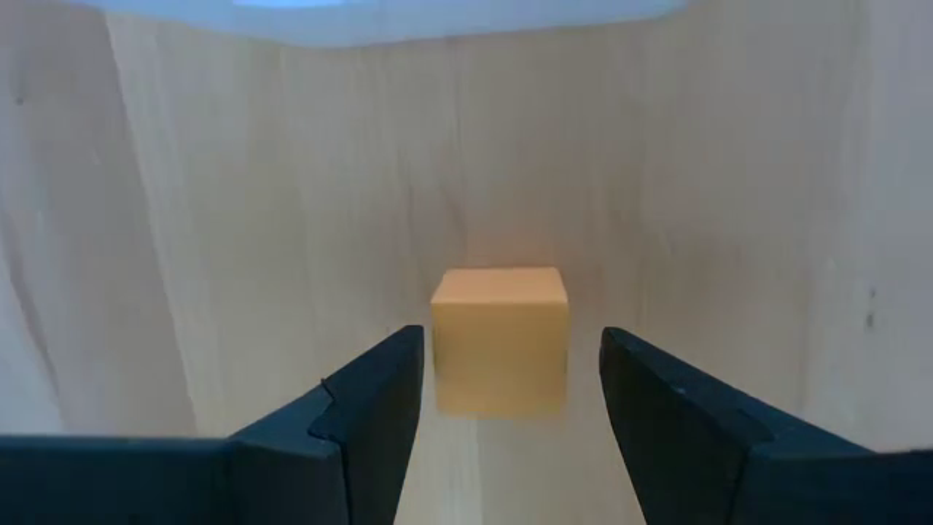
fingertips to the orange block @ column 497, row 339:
0.8 cm
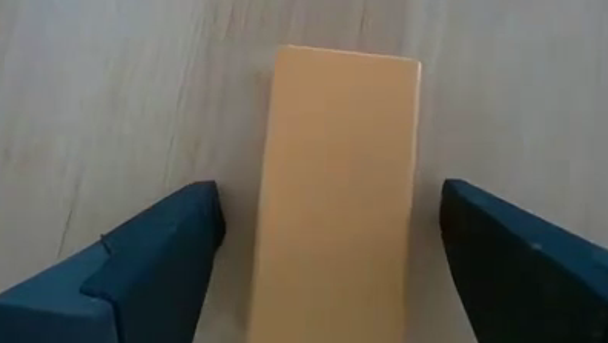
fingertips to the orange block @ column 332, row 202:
1.7 cm
